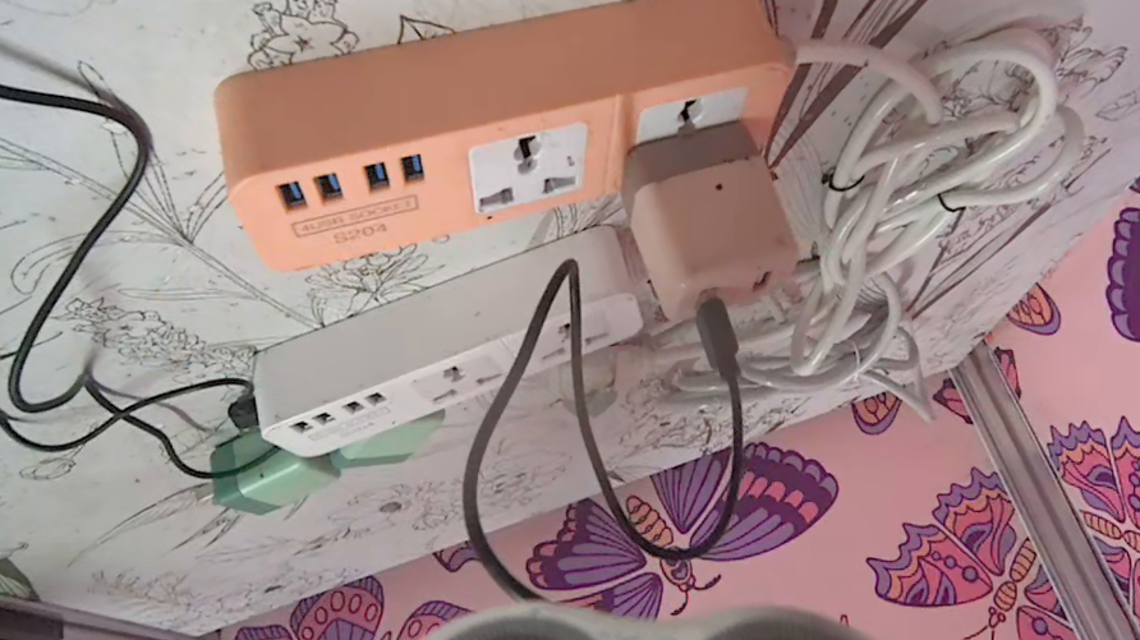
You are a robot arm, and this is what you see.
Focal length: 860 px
will need to grip the pink adapter near x=706, y=213, how wide is it
Measure in meters. Return JSON.
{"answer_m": 0.044}
Checking: how far is the pink adapter near x=706, y=213 from my camera right now, in meters? Return JSON.
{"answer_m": 0.251}
Give the depth of the white power strip near x=447, y=385 relative to the camera. Measure in meters. Return JSON.
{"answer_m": 0.361}
Please give distance of the pink adapter near x=706, y=213 from the orange power strip near x=474, y=132. Measure in meters. Return JSON.
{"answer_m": 0.069}
